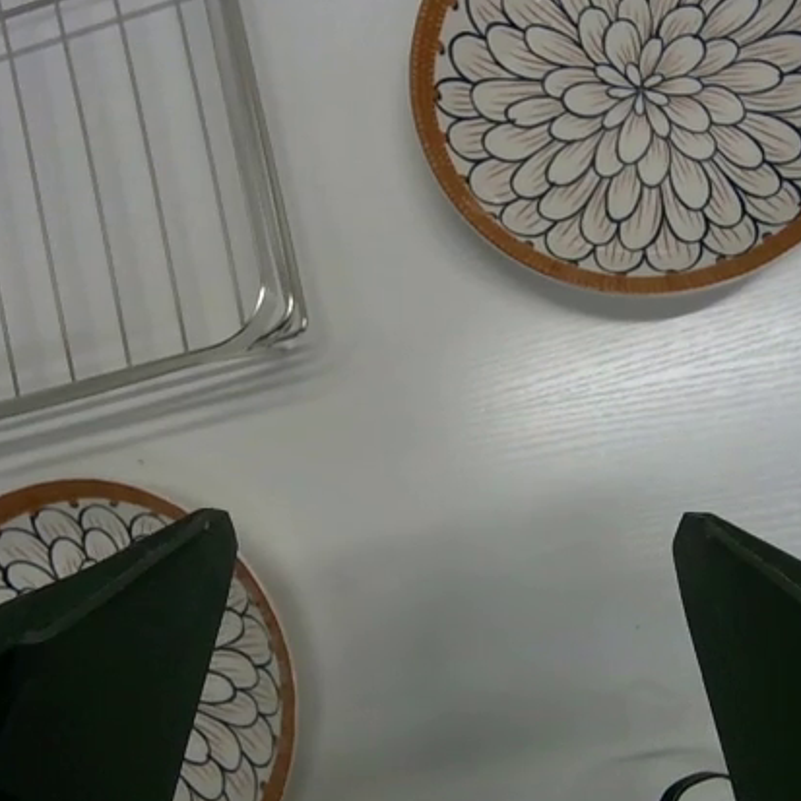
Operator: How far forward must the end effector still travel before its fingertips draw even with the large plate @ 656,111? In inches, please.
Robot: Around 10.0 inches to go.
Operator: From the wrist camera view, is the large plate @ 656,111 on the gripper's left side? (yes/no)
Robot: no
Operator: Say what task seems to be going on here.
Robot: It looks like a gripper is being used to handle or arrange dishes, perhaps with the wire rack, though the exact task isn't clear.
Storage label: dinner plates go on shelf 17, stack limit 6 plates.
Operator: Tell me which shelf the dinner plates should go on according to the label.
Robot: The dinner plates should go on shelf 17.
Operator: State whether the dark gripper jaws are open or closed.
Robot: The gripper jaws are open, with a wide gap between them.
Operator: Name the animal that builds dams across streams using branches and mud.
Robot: The beaver
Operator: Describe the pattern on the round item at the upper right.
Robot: It has layers of pale flower petals outlined in dark lines, spreading out from a center.
